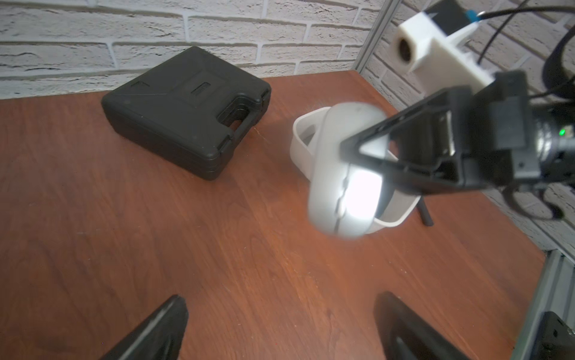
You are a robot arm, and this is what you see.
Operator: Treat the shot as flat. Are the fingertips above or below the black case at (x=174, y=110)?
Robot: below
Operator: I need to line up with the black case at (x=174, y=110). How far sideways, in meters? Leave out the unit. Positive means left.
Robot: 0.168
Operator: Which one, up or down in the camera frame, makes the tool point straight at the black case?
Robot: up
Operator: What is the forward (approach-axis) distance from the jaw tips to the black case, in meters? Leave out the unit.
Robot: 0.265
